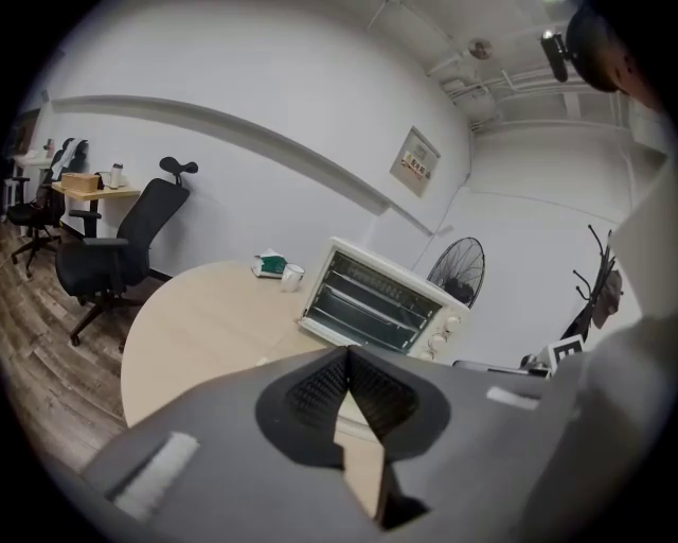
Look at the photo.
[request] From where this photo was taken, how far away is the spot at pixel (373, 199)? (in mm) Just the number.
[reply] 1371
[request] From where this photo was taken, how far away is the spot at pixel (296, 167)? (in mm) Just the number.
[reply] 1077
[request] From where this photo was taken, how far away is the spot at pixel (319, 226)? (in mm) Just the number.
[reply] 1320
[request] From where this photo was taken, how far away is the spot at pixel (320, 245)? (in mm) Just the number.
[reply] 1388
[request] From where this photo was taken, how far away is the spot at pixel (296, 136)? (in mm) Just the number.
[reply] 880
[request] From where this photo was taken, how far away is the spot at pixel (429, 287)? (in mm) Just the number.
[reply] 362
